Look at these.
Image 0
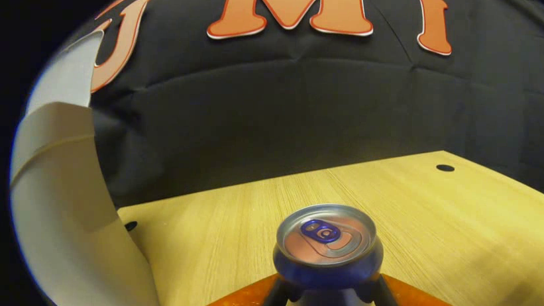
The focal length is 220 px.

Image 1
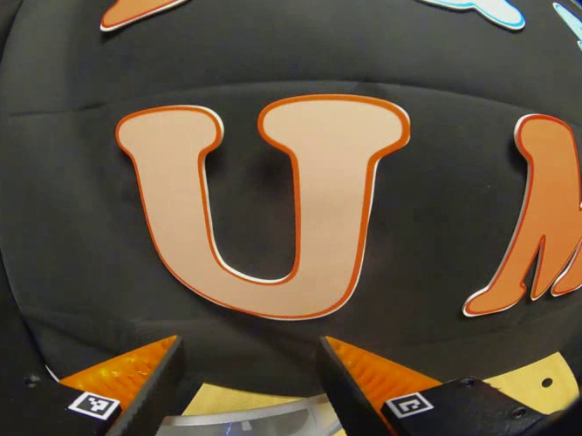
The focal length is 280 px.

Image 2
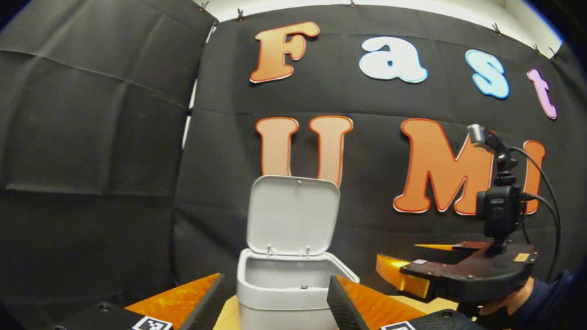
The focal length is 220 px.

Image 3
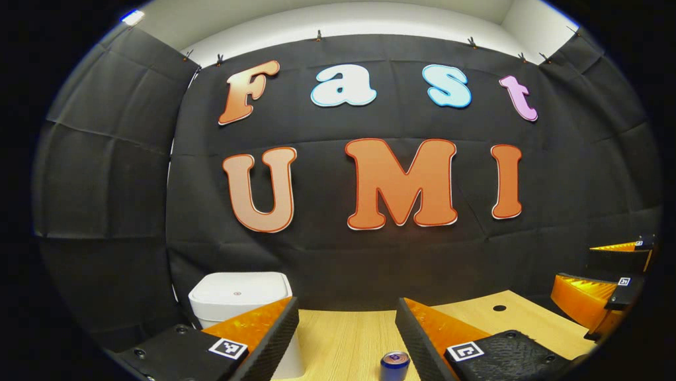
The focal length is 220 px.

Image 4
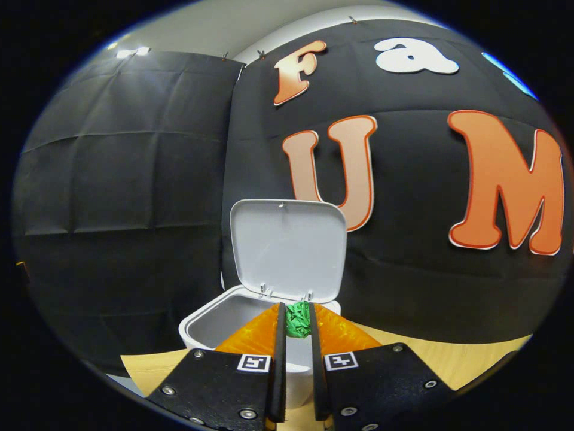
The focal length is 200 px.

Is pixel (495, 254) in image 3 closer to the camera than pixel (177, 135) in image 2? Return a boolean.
True

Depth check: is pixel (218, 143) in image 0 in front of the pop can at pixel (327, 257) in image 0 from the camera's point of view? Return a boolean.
False

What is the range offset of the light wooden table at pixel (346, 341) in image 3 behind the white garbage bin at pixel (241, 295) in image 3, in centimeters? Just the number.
21

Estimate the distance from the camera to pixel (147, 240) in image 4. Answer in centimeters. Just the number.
51

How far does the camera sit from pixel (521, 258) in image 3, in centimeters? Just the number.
64

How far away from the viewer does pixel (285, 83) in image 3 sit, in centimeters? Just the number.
84

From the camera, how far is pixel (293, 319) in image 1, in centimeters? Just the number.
39

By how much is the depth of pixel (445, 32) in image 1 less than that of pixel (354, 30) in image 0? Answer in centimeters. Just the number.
17

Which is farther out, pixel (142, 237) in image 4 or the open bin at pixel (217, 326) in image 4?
pixel (142, 237) in image 4

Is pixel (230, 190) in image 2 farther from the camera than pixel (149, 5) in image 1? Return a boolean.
True

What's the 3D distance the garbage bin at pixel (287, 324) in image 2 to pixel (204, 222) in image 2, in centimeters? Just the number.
65

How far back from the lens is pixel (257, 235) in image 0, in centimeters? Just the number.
37

